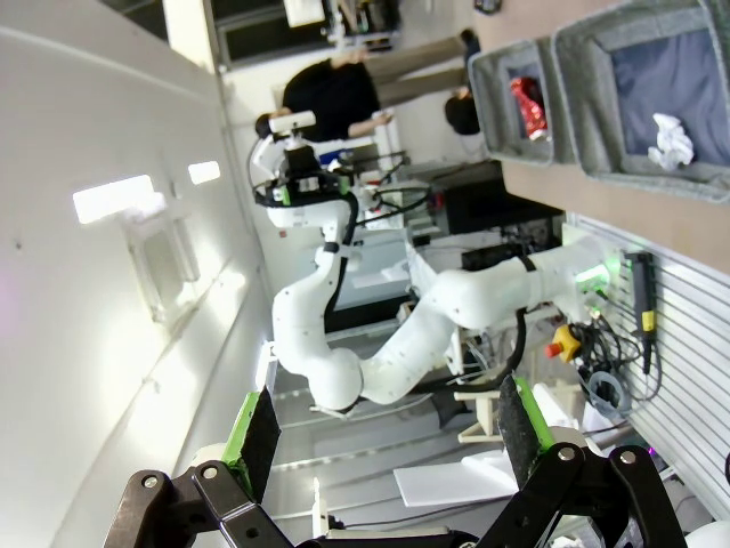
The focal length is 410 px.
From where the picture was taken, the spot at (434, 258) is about 10.1 feet away.
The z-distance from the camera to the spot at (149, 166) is 10.2 feet.
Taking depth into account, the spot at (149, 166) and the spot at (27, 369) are 7.3 feet apart.
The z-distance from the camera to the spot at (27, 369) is 4.6 feet.
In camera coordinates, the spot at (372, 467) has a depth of 12.6 feet.
